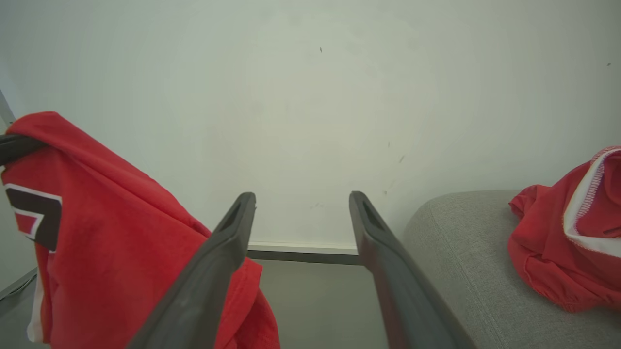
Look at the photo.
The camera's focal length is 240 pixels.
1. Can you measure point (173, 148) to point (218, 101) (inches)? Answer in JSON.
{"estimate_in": 7.5}
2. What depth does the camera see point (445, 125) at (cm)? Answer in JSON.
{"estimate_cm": 49.0}
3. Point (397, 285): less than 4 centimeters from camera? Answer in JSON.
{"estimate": false}
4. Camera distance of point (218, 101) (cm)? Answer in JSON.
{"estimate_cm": 53.8}
